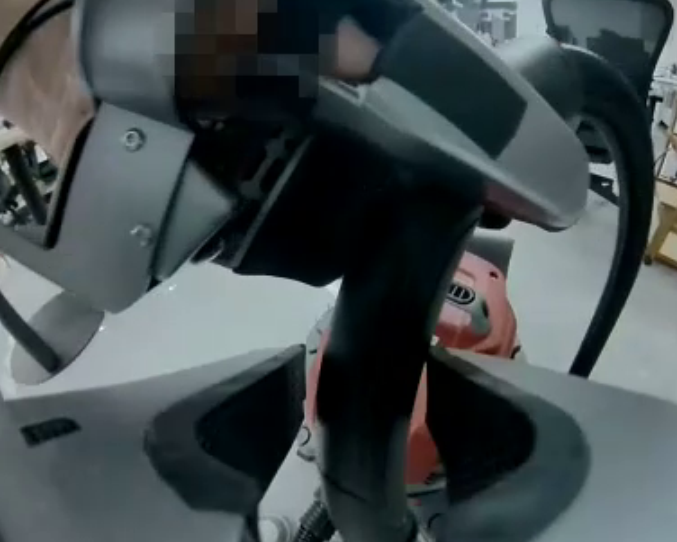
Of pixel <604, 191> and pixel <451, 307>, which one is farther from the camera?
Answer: Pixel <604, 191>
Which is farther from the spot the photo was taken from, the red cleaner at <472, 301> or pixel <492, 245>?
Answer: Pixel <492, 245>
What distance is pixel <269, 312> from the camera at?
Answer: Around 907 mm
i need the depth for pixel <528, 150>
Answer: Around 68 mm
